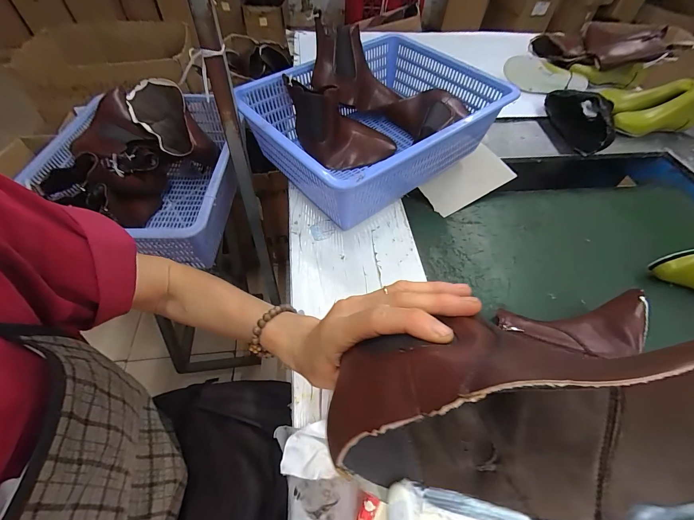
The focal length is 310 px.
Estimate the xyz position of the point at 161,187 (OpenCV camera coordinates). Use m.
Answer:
(-0.441, -0.173, 0.735)

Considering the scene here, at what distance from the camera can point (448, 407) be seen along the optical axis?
0.129 meters

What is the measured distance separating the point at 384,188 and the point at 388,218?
3.04 inches

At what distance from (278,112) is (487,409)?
26.94 inches

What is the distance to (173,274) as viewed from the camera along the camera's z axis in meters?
0.361

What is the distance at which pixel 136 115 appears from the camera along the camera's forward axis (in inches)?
28.07

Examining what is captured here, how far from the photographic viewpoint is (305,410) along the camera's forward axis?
0.410 m

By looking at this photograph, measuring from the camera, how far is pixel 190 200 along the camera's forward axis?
75.8 cm

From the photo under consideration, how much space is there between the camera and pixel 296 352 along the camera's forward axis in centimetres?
28.1

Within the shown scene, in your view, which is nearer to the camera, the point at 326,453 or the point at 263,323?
the point at 263,323

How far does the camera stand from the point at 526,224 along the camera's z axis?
0.682 m

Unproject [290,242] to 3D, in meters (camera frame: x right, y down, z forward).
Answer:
(-0.106, -0.033, 0.579)

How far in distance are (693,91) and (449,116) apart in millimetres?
714

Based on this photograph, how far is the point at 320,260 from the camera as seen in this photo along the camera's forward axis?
22.09 inches

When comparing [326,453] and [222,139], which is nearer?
[326,453]

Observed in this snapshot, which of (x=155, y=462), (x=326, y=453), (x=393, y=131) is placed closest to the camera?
(x=155, y=462)

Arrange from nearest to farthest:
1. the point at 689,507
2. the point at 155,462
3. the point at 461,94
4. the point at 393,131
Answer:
the point at 689,507, the point at 155,462, the point at 461,94, the point at 393,131

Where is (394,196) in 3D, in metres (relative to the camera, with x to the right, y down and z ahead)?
(0.095, -0.126, 0.615)

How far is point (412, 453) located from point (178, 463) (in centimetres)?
22.4

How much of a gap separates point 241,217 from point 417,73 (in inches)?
25.05

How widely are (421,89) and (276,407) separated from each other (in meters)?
0.786

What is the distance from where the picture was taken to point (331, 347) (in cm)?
22.4

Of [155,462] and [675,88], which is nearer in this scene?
[155,462]
